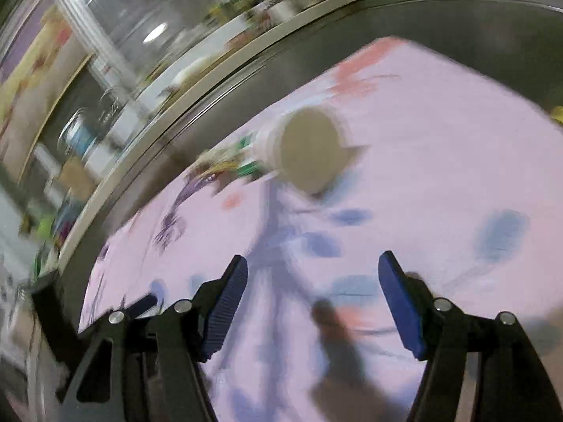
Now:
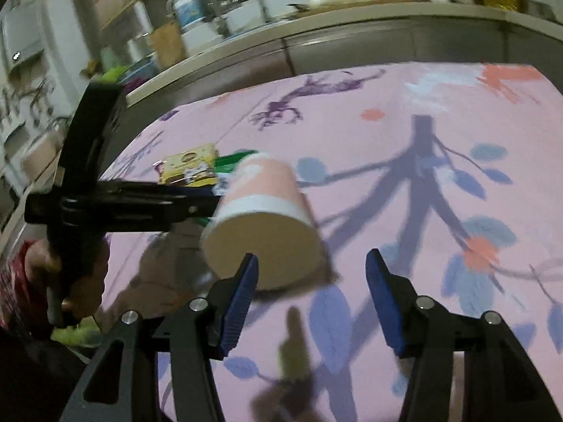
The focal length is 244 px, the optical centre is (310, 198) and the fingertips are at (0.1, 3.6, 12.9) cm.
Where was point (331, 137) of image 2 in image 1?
[204, 243]
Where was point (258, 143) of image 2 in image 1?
[163, 269]
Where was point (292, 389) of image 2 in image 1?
out of view
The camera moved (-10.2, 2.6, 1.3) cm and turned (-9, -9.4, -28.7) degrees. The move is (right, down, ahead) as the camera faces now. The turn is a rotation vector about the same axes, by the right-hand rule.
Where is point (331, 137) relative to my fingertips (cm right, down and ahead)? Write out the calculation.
Match in image 1: (204, 243)
Lens distortion: too large to triangulate
Estimated depth: about 26.5 cm
Right of the camera: about 2.3 cm
Down from the camera: about -6.8 cm
From the fingertips = (right, down, depth) - fingertips = (2.3, -6.8, 26.5) - (0.1, 3.6, 12.9) = (2.2, -10.4, 13.6) cm
Between the fingers? no
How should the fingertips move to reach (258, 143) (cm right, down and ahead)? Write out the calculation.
Match in image 1: (163, 269)
Lens distortion: too large to triangulate
Estimated depth: about 30.5 cm
Right of the camera: about -6.7 cm
Down from the camera: about -7.2 cm
From the fingertips = (right, down, depth) - fingertips = (-6.7, -7.2, 30.5) - (0.1, 3.6, 12.9) = (-6.8, -10.8, 17.6) cm
Between the fingers? no
